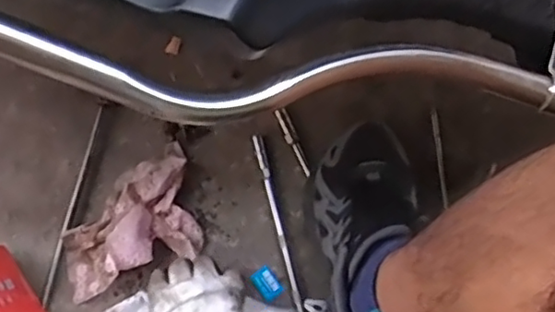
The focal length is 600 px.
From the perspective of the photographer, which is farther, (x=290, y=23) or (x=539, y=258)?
(x=290, y=23)

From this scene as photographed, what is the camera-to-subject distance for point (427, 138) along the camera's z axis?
0.71 m

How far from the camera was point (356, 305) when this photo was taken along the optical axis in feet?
1.75

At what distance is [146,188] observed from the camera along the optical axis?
2.072ft

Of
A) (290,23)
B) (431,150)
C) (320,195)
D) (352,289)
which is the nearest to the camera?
(290,23)

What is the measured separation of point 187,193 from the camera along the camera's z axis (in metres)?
0.66

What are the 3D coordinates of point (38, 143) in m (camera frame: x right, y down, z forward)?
(-0.269, -0.014, 0.656)

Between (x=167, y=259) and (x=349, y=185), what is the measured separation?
21.1 centimetres

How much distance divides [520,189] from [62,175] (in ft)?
1.69

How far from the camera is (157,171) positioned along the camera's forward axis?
0.63 meters

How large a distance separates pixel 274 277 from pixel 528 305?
43.4 cm

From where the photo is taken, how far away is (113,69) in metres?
0.27

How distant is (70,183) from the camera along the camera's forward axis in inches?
25.57

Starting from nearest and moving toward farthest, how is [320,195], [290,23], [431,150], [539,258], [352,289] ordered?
[539,258], [290,23], [352,289], [320,195], [431,150]

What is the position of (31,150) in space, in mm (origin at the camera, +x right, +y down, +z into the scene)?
(-275, -5, 654)

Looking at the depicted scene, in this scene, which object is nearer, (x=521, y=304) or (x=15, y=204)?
(x=521, y=304)

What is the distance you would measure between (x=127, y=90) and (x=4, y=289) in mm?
361

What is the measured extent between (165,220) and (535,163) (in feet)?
1.44

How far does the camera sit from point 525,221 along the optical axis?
24.9cm

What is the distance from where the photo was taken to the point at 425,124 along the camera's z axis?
2.309 feet

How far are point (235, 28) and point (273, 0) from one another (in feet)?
0.08

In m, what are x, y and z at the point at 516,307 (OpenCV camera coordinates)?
(0.091, 0.058, 0.246)

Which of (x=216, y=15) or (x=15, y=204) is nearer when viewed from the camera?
(x=216, y=15)
